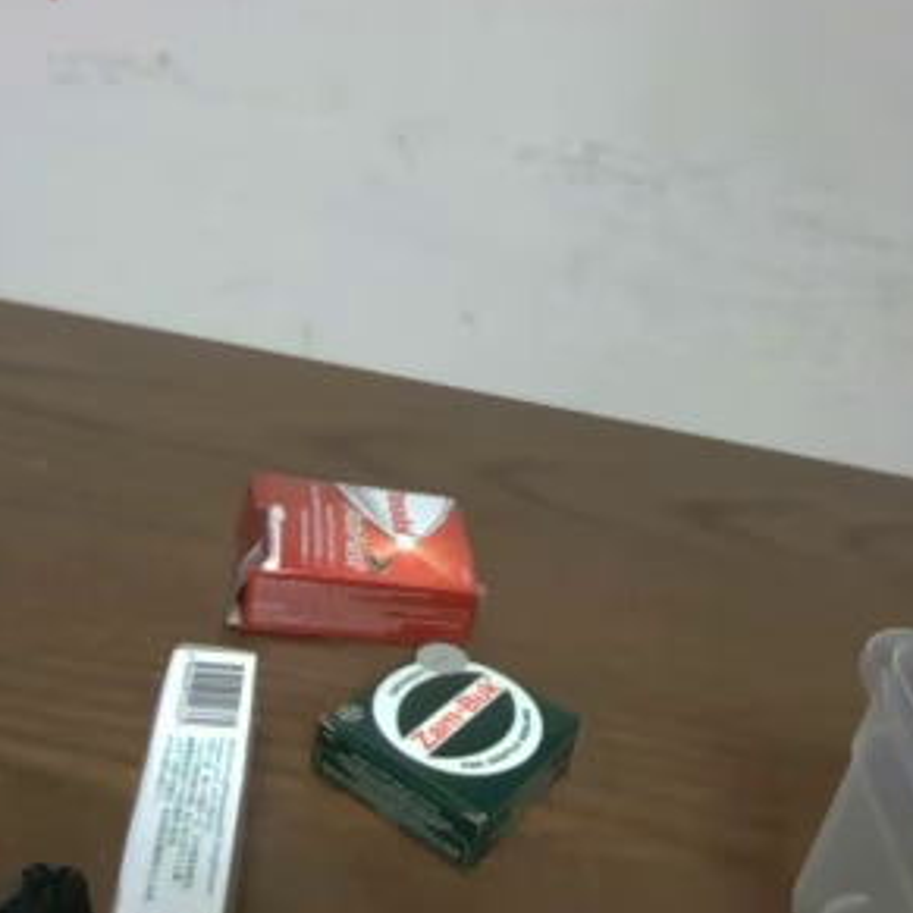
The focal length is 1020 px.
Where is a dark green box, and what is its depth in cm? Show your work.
Location: (447, 748)
Edges: (368, 691), (535, 802)
Apparent span = √((535 − 368)² + (802 − 691)²) = 201 px
True span ≈ 6.5 cm
Distance from the camera = focal length × true span / apparent span = 1020 × 6.5 / 201 = 33.0 cm
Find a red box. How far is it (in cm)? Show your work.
Location: (356, 553)
Edges: (243, 550), (474, 573)
Apparent span = √((474 − 243)² + (573 − 550)²) = 232 px
True span ≈ 8.7 cm
Distance from the camera = focal length × true span / apparent span = 1020 × 8.7 / 232 = 38.2 cm
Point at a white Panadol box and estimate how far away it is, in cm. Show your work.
Location: (177, 880)
Edges: (121, 875), (230, 892)
Apparent span = √((230 − 121)² + (892 − 875)²) = 110 px
True span ≈ 2.4 cm
Distance from the camera = focal length × true span / apparent span = 1020 × 2.4 / 110 = 22.3 cm
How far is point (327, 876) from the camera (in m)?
0.299
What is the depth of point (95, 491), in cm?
43.7
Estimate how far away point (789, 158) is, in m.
0.553
